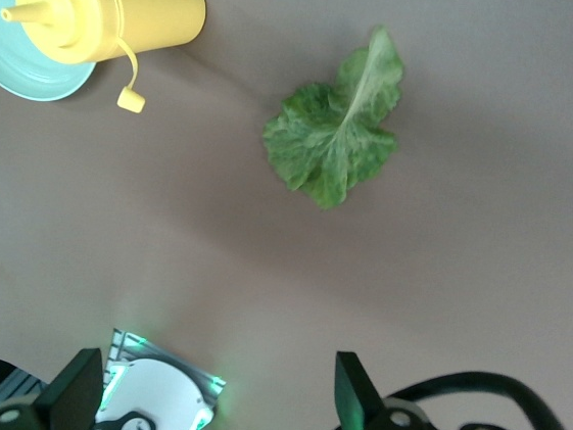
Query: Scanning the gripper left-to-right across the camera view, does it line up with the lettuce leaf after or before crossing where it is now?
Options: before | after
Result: after
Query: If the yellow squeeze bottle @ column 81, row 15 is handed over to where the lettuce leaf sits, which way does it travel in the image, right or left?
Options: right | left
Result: right
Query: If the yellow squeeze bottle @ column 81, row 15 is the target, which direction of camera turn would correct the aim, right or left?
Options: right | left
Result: left
